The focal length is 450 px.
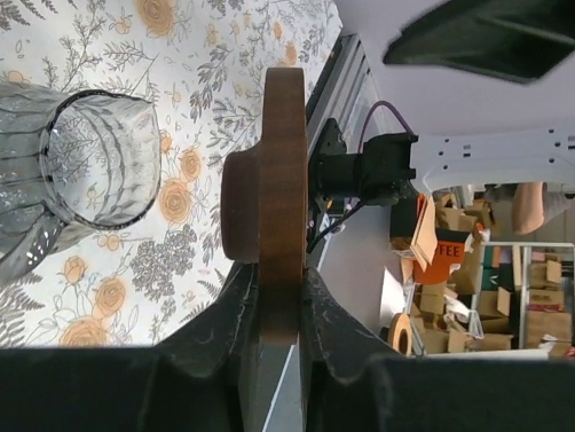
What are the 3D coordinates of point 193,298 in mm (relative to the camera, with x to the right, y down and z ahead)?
(-92, 80, 432)

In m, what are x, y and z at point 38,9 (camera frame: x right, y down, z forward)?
(-0.173, -0.143, 0.305)

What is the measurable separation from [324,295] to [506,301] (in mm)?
4188

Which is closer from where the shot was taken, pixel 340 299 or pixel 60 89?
pixel 60 89

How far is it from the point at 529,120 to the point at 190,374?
0.951 m

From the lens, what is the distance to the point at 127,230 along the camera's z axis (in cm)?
36.8

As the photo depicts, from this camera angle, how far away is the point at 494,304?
3.820 meters

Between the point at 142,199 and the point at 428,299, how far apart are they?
3617mm

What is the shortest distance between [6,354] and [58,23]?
13.87 inches

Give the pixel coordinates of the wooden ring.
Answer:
(273, 194)

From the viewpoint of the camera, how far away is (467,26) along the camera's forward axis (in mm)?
162

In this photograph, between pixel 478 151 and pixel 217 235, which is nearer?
pixel 217 235

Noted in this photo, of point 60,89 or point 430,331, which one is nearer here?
point 60,89

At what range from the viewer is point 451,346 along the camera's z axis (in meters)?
3.317

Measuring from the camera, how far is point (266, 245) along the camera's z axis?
122 millimetres

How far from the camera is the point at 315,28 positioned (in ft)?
2.196

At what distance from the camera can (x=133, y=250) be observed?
14.65 inches

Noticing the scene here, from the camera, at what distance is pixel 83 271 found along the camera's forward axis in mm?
332
